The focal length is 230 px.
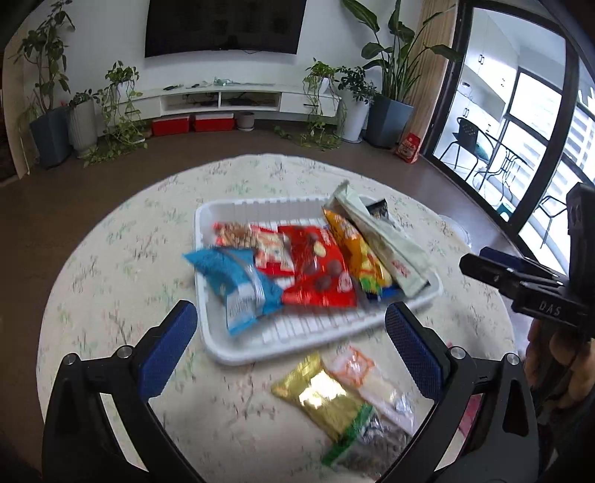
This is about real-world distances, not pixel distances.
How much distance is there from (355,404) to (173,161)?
1602 mm

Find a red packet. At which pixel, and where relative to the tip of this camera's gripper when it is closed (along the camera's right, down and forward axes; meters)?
(320,271), offset (0.029, -0.004, 0.083)

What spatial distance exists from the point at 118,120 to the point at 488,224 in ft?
10.81

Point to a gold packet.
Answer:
[320, 394]

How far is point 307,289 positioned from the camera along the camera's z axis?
0.21 meters

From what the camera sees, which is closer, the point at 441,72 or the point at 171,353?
the point at 171,353

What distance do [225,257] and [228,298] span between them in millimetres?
40

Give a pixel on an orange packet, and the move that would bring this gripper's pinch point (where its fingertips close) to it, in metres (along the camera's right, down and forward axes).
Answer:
(357, 249), offset (0.071, -0.024, 0.105)

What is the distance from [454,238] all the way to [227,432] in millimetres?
472

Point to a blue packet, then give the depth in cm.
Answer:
[238, 279], 18.5 cm

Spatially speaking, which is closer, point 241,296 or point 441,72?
point 241,296

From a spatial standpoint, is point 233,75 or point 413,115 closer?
point 233,75

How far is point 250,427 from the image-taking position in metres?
0.14

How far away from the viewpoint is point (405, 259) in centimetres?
23.5

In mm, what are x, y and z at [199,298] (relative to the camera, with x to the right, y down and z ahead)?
(-80, 53, 188)

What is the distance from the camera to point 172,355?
0.08 metres

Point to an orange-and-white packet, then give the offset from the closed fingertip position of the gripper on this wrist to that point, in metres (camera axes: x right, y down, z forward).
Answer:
(368, 375), offset (0.071, 0.089, 0.042)

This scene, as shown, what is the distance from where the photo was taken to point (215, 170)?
406mm

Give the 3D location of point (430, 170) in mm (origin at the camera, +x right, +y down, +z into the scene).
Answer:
(1477, -724, 2030)

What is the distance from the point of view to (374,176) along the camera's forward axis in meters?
1.61

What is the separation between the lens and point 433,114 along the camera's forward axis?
199.1cm

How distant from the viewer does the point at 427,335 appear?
0.07 m
